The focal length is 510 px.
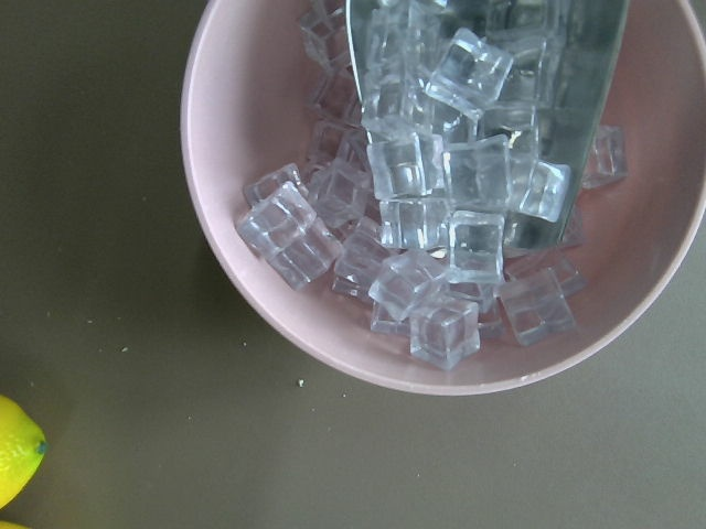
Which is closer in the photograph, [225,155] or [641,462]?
[225,155]

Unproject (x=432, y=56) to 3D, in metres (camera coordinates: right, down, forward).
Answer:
(0.031, -0.081, 0.200)

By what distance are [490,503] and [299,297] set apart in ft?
0.570

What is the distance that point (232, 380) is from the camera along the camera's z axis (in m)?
0.287

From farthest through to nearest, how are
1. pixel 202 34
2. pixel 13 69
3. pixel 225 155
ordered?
1. pixel 13 69
2. pixel 225 155
3. pixel 202 34

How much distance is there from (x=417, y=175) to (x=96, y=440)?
0.760 feet

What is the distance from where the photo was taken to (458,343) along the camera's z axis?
0.210 m

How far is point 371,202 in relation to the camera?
22.8 cm

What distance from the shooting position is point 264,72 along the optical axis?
0.757ft

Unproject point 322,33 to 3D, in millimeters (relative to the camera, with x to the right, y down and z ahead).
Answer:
(-14, -104, 231)

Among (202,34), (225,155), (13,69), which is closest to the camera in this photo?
(202,34)

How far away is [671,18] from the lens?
196mm

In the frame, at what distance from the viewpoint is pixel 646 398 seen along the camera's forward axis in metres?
0.295

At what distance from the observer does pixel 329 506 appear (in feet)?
0.952

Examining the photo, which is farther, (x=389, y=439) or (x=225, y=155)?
(x=389, y=439)

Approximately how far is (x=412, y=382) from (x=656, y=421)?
0.625 ft

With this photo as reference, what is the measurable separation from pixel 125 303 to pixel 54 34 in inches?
6.07

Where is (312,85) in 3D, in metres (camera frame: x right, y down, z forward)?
(-0.021, -0.091, 0.261)

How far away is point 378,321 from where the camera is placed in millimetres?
232

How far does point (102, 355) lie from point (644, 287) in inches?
10.68

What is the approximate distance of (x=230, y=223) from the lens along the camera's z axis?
0.681 feet

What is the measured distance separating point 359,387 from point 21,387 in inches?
7.41

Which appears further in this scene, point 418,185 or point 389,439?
point 389,439
